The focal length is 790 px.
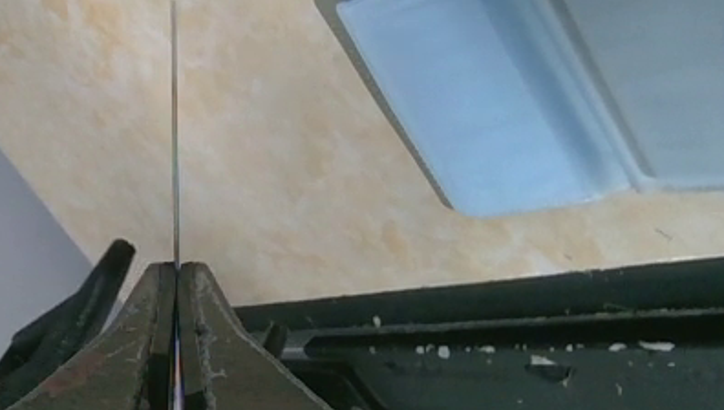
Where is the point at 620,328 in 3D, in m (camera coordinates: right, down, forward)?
(0.100, 0.048, 0.343)

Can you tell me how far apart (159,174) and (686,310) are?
0.33 meters

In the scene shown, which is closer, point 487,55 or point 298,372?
point 487,55

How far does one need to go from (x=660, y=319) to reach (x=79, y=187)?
0.47 metres

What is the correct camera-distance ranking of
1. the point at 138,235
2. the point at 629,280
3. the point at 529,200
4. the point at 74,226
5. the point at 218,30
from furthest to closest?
1. the point at 74,226
2. the point at 138,235
3. the point at 218,30
4. the point at 629,280
5. the point at 529,200

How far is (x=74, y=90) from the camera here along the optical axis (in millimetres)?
526

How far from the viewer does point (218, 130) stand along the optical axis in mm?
435

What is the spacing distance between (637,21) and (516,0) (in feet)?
0.12

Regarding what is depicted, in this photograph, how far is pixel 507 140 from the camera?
280 mm

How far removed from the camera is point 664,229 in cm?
28.8

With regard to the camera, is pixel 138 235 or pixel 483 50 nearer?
pixel 483 50

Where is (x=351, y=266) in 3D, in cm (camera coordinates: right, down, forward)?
(-0.7, 3.3, 43.6)

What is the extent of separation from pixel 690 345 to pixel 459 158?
0.11 meters

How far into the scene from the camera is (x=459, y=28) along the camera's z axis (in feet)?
0.86

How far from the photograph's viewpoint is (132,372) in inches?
3.42

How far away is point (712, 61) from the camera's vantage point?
0.22 metres

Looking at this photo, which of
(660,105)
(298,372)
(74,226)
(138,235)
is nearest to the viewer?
(660,105)

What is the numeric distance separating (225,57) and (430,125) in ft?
0.44

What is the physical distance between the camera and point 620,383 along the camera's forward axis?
35.5 cm

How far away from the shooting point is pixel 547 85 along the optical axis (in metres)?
0.26

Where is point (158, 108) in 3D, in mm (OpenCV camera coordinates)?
(-123, -58, 462)

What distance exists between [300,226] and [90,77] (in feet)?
0.58
